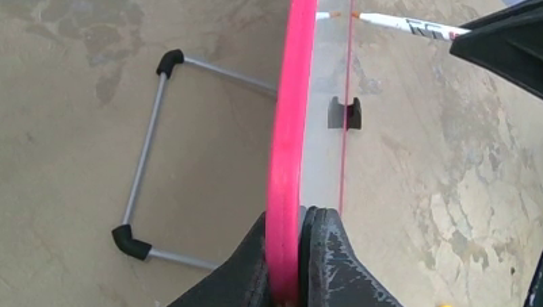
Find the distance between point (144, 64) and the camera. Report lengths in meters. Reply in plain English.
Measured from the camera, point (144, 64) is 0.43 meters away.

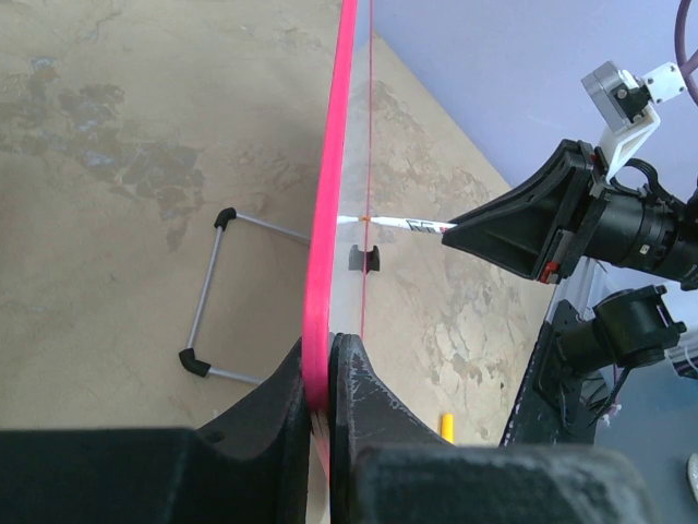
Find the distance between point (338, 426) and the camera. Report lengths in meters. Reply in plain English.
Measured from the camera, point (338, 426) is 0.08 meters away.

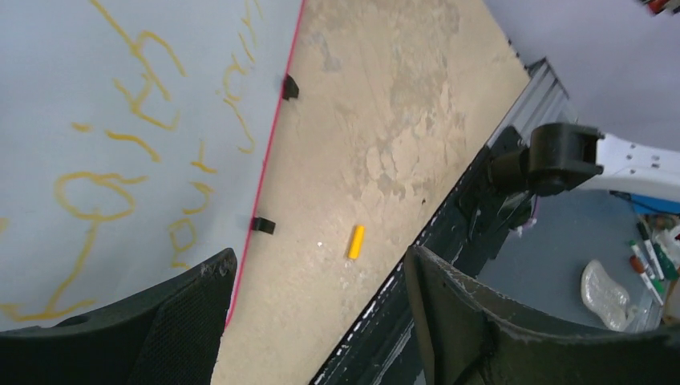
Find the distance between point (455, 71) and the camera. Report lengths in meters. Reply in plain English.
Measured from the camera, point (455, 71) is 0.55 meters away.

